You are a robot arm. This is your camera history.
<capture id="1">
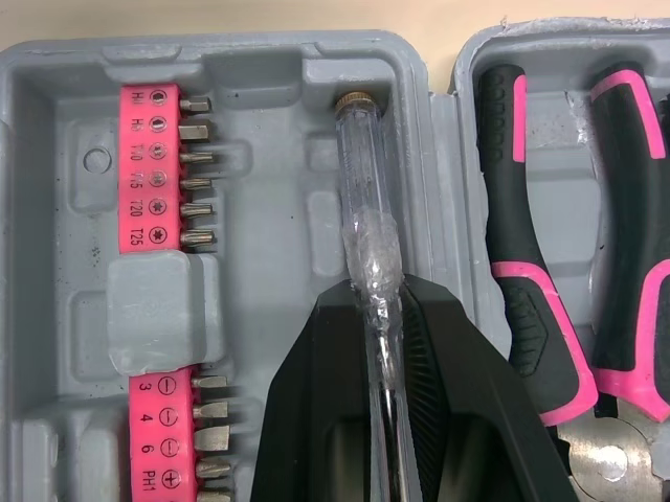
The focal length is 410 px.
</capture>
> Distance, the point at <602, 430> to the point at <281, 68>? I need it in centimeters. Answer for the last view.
12.8 cm
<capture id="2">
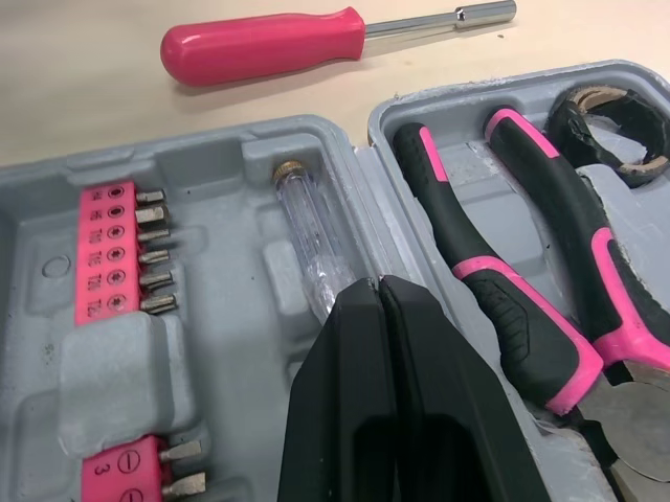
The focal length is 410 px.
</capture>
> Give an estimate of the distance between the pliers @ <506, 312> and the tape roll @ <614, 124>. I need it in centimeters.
10.8 cm
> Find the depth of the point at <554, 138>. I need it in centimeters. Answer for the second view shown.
14.9 cm
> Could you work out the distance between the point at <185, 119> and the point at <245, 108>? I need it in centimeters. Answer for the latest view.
2.5 cm
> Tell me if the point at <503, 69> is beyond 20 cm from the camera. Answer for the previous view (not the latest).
no
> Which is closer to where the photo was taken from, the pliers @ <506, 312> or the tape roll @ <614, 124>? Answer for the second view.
the pliers
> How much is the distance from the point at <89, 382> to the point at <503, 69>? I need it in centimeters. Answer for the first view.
14.6 cm
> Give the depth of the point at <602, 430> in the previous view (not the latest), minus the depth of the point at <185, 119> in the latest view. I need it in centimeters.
-6.7 cm
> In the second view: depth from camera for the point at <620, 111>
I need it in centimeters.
15.8 cm
